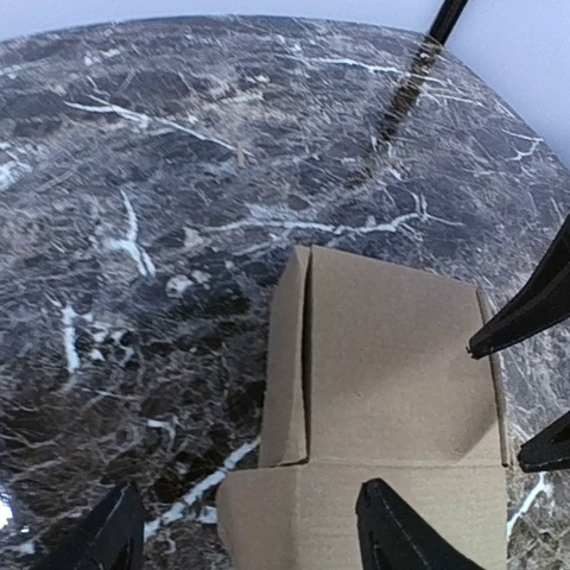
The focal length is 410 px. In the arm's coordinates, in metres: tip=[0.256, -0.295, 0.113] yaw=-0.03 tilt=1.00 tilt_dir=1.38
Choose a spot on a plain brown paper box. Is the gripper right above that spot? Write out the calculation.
Plain brown paper box: at (378, 392)
Spot straight below the gripper: (204, 508)
Error right in the image ≈ 0.063 m
Error up in the image ≈ 0.044 m
Image right, in the arm's axes = (cos(yaw), sin(yaw)) = (cos(-0.03), sin(-0.03)) = (1.000, -0.030)
Image up, in the arm's axes = (-sin(yaw), cos(yaw)) = (0.030, 1.000)
Move = error right × image right + error up × image up = 0.063 × (1.000, -0.030) + 0.044 × (0.030, 1.000) = (0.064, 0.042) m
Goal = tip + move = (0.256, -0.295) + (0.064, 0.042) = (0.320, -0.253) m
Length of the move = √(0.064² + 0.042²) = 0.077 m
Lined up (within 0.02 m)? 0.077 ≥ 0.02, so no
